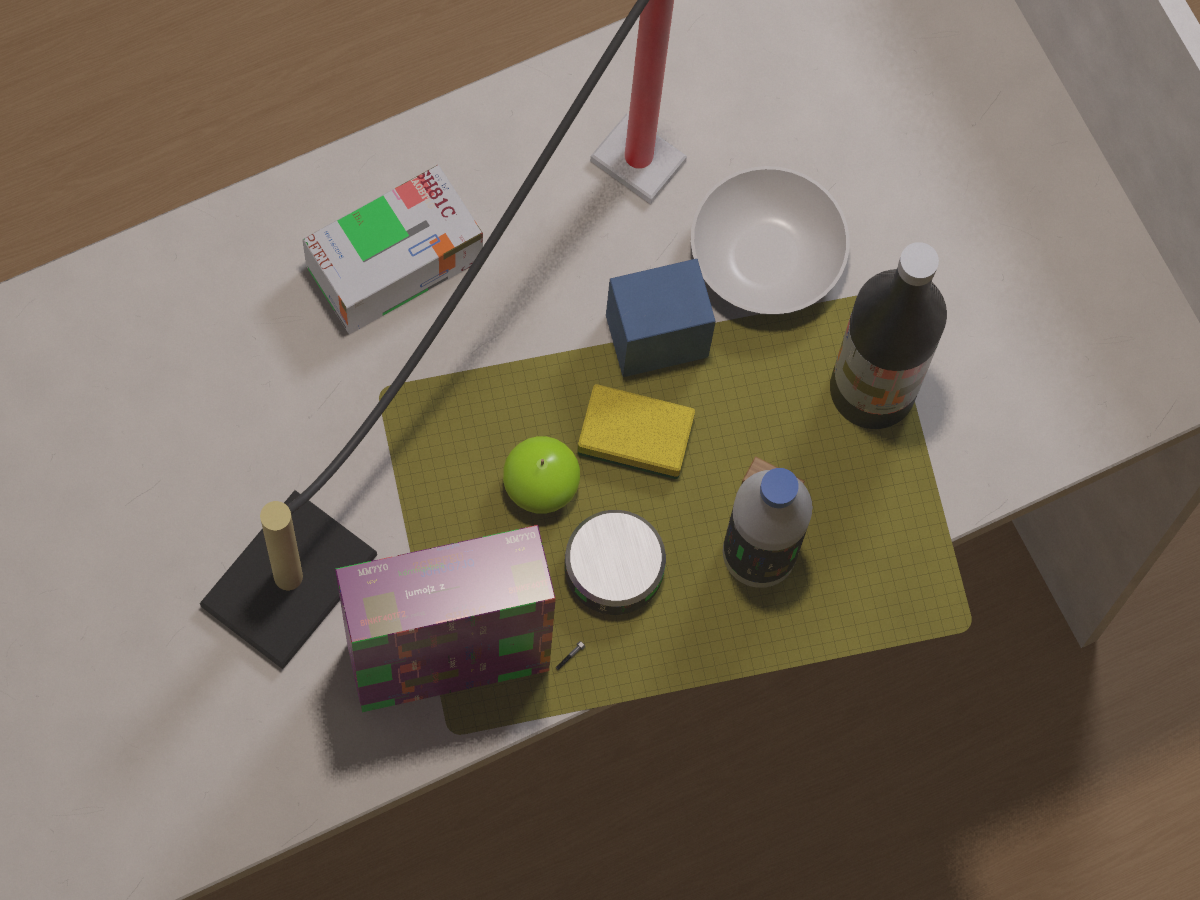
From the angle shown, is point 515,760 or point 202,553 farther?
point 515,760

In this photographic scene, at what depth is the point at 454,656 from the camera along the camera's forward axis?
8.215ft

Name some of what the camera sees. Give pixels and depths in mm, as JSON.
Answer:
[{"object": "box", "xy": [660, 317], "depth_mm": 2632}]

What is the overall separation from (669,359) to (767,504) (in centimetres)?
24.7

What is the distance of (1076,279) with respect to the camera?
275.6cm

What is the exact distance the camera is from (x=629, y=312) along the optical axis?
263.3 centimetres

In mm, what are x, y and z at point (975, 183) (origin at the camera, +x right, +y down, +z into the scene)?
(335, -238, 2781)

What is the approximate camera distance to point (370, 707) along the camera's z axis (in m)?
2.599

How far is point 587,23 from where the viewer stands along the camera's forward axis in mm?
3712

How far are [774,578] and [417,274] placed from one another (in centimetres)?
40.2

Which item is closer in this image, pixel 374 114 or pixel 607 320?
pixel 607 320

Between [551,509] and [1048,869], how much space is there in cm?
102.7

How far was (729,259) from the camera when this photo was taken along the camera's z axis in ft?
9.003

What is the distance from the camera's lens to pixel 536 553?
7.935 ft

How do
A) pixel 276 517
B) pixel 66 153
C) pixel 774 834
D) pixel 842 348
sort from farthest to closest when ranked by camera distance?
pixel 66 153
pixel 774 834
pixel 842 348
pixel 276 517

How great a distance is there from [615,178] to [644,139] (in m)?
0.078

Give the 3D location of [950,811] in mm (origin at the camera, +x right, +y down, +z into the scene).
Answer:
(386, 398, 3430)

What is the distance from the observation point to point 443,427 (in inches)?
105.91
